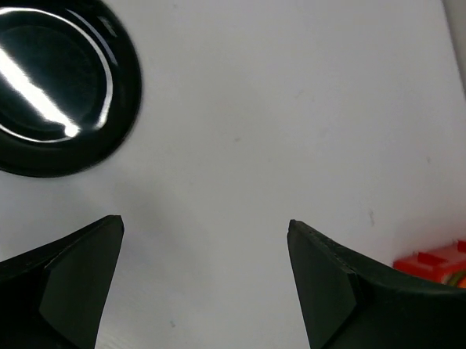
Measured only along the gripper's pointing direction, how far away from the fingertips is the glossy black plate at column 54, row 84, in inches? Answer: 5.2 inches or so.
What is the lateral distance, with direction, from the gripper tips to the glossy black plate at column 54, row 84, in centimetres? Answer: 12.1 centimetres to the left, roughly.
